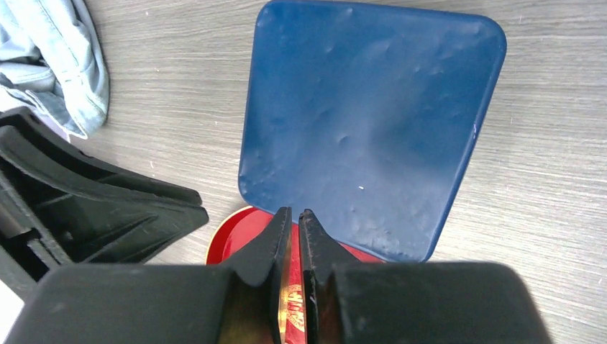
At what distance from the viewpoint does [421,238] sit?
23.1 centimetres

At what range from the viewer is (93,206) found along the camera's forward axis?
6.66 inches

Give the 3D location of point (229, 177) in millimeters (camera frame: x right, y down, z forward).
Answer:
(-96, 7, 406)

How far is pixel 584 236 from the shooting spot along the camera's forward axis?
9.38 inches

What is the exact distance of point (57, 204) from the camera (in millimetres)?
157

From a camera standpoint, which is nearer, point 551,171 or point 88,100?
point 551,171

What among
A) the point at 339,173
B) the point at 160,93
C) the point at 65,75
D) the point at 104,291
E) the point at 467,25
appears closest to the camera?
the point at 104,291

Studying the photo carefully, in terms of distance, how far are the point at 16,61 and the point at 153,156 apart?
0.866 feet

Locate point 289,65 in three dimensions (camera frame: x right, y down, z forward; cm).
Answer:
(-1.1, -8.6, 25.4)

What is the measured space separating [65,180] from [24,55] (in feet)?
1.536

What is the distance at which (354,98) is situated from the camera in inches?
9.24

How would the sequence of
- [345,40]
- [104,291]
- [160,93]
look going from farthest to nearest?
[160,93] > [345,40] > [104,291]

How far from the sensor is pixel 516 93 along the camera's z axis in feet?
0.780

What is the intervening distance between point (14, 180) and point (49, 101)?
47.5 cm

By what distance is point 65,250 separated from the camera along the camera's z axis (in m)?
0.159

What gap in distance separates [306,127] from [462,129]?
0.115 metres

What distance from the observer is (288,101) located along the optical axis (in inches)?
10.26

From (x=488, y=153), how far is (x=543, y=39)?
8.8 cm

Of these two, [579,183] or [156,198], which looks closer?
[156,198]

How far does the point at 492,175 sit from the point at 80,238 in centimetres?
29.7

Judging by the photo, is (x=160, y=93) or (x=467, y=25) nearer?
(x=467, y=25)

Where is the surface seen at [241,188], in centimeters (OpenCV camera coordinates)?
(-6.0, 1.6, 30.2)

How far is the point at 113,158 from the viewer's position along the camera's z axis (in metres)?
0.531
